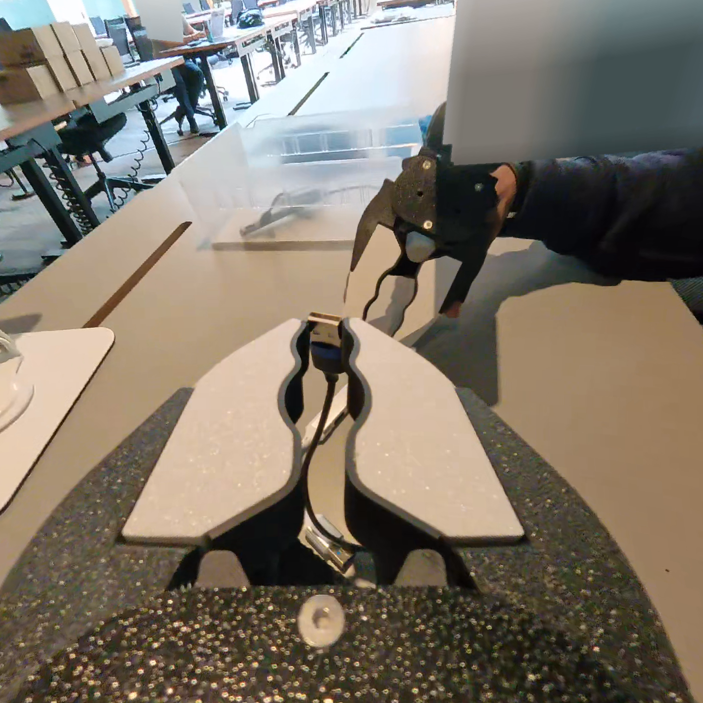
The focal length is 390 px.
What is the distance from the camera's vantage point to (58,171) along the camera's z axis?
208.8 centimetres

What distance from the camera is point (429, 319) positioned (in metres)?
0.299

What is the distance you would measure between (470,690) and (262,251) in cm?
51.4

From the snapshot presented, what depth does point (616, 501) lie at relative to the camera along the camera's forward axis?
0.243 m

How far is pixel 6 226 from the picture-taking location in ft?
9.119

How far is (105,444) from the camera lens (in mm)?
301

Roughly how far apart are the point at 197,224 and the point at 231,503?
61.1 centimetres

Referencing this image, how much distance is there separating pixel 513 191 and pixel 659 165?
12.6 cm

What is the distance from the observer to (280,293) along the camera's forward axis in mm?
436

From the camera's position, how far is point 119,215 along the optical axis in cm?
65.4

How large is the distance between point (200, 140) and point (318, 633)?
15.305 ft

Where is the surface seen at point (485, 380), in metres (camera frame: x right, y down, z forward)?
(0.105, 0.023, 0.320)

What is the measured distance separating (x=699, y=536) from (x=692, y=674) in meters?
0.071

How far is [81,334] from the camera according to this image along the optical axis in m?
0.406

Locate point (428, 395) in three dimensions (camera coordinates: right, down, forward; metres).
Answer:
(0.018, 0.010, 0.093)

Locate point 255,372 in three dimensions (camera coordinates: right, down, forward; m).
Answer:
(-0.025, 0.005, 0.097)

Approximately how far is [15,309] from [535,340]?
0.595 m

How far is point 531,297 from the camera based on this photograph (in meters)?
0.390
